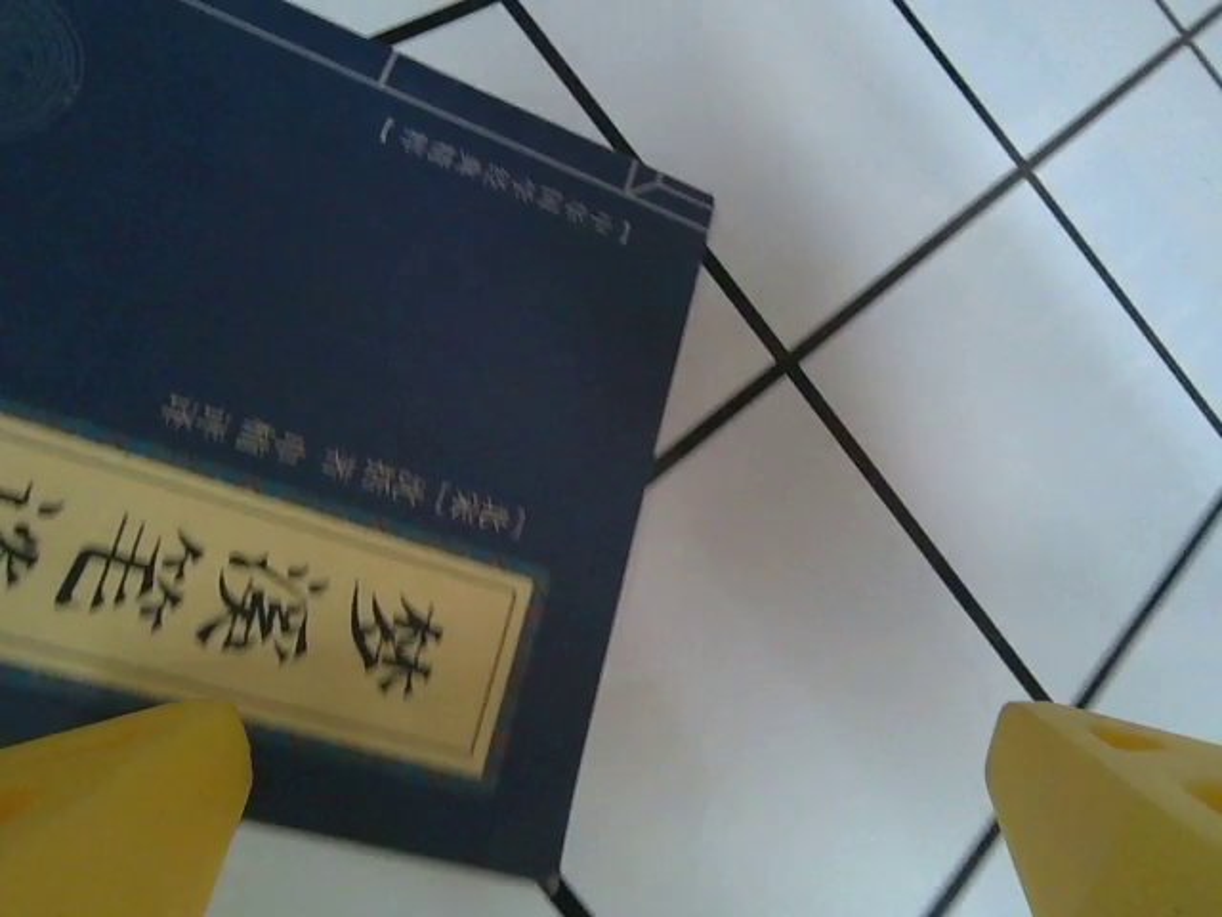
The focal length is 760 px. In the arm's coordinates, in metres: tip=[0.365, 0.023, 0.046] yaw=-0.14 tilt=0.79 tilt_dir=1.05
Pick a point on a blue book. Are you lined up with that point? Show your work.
Blue book: at (287, 344)
Going straight down, the gripper lands at: (553, 722)
Gap right in the image ≈ -0.046 m
Gap up in the image ≈ 0.059 m
Image right, in the arm's axes = (cos(yaw), sin(yaw)) = (cos(-0.14), sin(-0.14)) = (0.990, -0.140)
Image up, in the arm's axes = (-sin(yaw), cos(yaw)) = (0.140, 0.990)
Move = gap right × image right + gap up × image up = -0.046 × (0.990, -0.140) + 0.059 × (0.140, 0.990) = (-0.037, 0.065) m
Target = tip + move = (0.365, 0.023) + (-0.037, 0.065) = (0.328, 0.088) m
Length of the move = √((-0.037)² + 0.065²) = 0.075 m
Lined up (within 0.02 m)? 0.075 ≥ 0.02, so no
